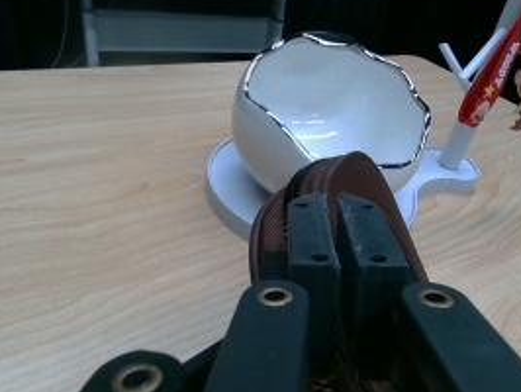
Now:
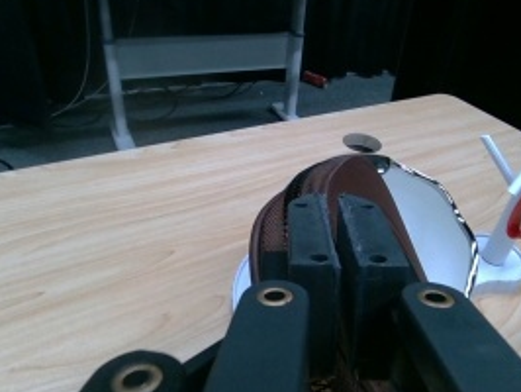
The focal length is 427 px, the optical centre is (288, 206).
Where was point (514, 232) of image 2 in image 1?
[464, 117]
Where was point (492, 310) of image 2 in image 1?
[445, 203]
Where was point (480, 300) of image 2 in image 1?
[435, 196]
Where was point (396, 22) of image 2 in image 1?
[374, 20]
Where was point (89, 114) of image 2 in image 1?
hidden
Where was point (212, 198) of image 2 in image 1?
[190, 107]
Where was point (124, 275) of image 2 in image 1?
[103, 153]
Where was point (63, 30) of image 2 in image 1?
out of view
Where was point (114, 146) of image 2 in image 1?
hidden
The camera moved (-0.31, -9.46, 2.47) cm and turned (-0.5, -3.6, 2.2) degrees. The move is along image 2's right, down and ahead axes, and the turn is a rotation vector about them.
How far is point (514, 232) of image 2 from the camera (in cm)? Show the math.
Match in image 1: (464, 117)
Lens distortion: small
With the camera's turn undone = (464, 117) rotated by (0.5, 3.6, -2.2) degrees = (493, 103)
Shift in y = 103 − 232 = -129 px
Pixels from centre = 103 − 206 = -103 px
Depth = (focal length × move down − pixels from centre × move ahead) / shift = (427 × (-9.46) − (-103) × 2.47) / (-129) = (-4039.42 − (-254.41)) / (-129) = -3785.01 / (-129) = 29.3 cm
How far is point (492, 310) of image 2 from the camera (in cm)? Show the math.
Match in image 1: (445, 203)
Lens distortion: small
With the camera's turn undone = (445, 203) rotated by (0.5, 3.6, -2.2) degrees = (476, 192)
Shift in y = 192 − 310 = -118 px
Pixels from centre = 192 − 206 = -14 px
Depth = (focal length × move down − pixels from centre × move ahead) / shift = (427 × (-9.46) − (-14) × 2.47) / (-118) = (-4039.42 − (-34.58)) / (-118) = -4004.84 / (-118) = 33.9 cm
